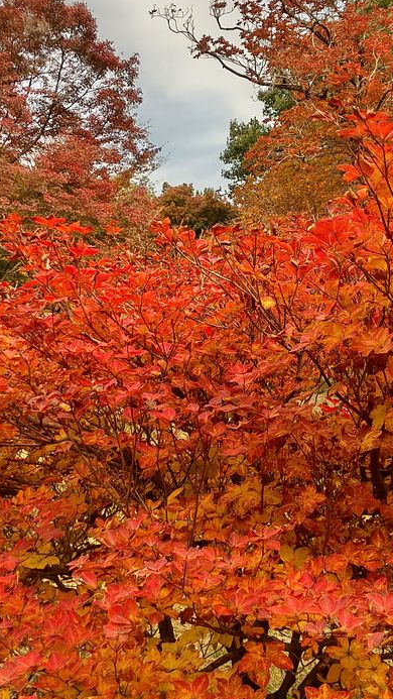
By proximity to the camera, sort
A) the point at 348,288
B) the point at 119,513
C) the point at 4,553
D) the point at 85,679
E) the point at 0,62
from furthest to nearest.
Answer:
the point at 0,62, the point at 119,513, the point at 4,553, the point at 85,679, the point at 348,288

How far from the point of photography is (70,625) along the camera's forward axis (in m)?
2.18

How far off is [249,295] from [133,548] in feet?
3.06

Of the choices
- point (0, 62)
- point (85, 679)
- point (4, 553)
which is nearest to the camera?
point (85, 679)

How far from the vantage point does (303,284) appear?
91.2 inches

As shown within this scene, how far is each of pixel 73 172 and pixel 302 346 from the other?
11.9m

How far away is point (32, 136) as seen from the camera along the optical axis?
50.1 feet

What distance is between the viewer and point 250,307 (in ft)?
7.79

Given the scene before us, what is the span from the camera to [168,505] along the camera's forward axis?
2387 mm

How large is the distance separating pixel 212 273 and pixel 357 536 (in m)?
1.15

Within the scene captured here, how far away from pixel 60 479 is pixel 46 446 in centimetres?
21

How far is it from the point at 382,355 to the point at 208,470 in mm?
926

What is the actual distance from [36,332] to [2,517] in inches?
34.7

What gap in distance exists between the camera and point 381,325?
2010 mm

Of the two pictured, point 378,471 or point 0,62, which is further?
point 0,62

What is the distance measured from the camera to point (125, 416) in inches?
103

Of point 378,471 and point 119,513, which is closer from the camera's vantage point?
point 378,471

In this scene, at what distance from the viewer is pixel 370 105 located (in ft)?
37.1

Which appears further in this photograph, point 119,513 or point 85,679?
point 119,513

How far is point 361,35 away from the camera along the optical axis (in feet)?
40.2

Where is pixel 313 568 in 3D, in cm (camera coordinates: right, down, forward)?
(39, 71, 211)

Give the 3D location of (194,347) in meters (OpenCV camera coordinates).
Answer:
(-0.01, -0.02, 2.42)

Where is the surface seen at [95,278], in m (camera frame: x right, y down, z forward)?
(-0.42, -0.30, 2.50)
